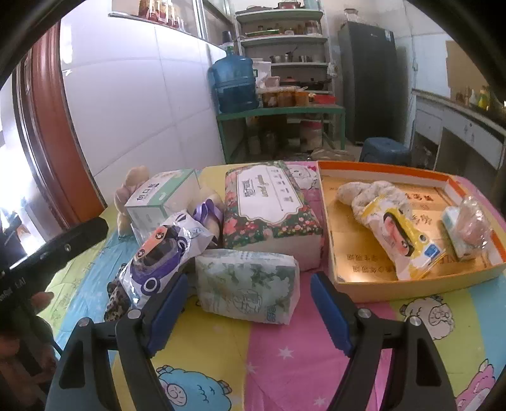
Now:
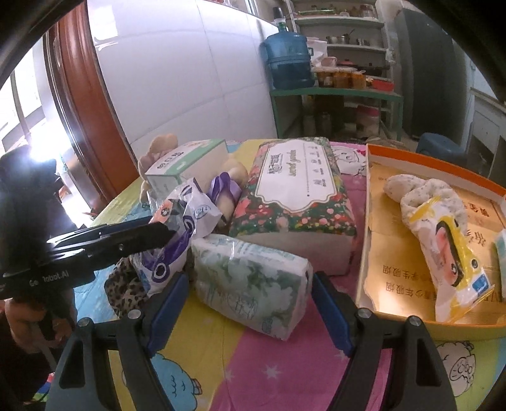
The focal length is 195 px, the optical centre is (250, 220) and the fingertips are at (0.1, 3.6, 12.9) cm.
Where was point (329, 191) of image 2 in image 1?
[297, 205]
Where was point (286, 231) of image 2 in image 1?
[272, 239]
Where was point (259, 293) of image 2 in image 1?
[262, 288]
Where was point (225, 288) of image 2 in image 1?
[232, 291]
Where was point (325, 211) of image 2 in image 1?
[298, 220]
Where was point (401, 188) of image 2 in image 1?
[350, 194]
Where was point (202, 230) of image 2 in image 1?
[195, 249]
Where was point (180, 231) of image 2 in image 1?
[172, 251]
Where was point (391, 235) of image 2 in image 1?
[348, 231]
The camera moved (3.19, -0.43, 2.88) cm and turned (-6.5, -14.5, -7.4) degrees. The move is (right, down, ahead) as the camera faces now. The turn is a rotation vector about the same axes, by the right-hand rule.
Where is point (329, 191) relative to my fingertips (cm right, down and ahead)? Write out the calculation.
In image 1: (297, 205)
Lens distortion: too large to triangulate
Estimated depth ≈ 12.3 cm
Right of the camera ≈ 5.4 cm
Down from the camera ≈ -2.0 cm
Offset = (right, down, depth) - fingertips = (5.4, -2.0, 12.3) - (0.1, 3.6, 12.9) = (5.3, -5.6, -0.6) cm
Would the fingertips close on that exact spot? no
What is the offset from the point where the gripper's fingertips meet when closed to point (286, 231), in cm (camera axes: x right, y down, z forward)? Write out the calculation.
In image 1: (272, 239)
Lens distortion: small
Without the rotation = (272, 239) rotated by (6.5, 14.5, 7.4) degrees = (323, 223)
Shift in x = 323 - 286 = 37 px
Pixels from centre = 323 - 250 = 73 px
Depth = (focal length * move right - pixels from centre * move ahead) / shift = (195 * 3.19 - 73 * 2.88) / 37 = (622.05 - 210.24) / 37 = 411.81 / 37 = 11.1 cm
Right of the camera = (x - centre x) * depth / focal length = (286 - 250) * 11.1 / 195 = 2.0 cm
Down from the camera = (y - centre y) * depth / focal length = (231 - 220) * 11.1 / 195 = 0.6 cm
Offset = (right, down, depth) - fingertips = (2.0, 0.6, 11.1) - (0.1, 3.6, 12.9) = (1.9, -3.0, -1.8) cm
Would the fingertips close on that exact spot? no
